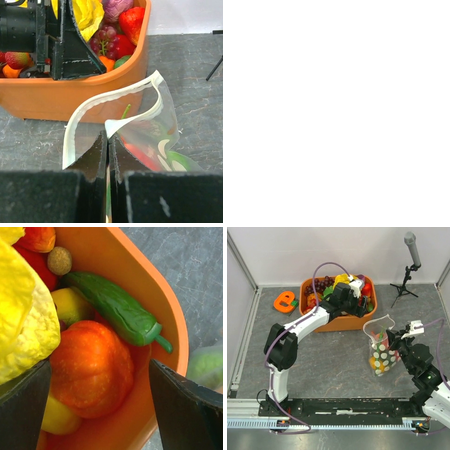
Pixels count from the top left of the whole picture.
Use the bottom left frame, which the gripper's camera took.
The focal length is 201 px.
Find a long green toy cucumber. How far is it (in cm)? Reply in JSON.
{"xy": [117, 310], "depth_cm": 16.3}
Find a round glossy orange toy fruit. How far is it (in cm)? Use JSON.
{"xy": [92, 366], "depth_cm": 14.7}
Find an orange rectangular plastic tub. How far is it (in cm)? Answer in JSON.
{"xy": [161, 306], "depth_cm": 15.6}
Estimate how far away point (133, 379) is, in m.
0.174
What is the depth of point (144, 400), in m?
0.153
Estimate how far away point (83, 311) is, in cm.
19.8
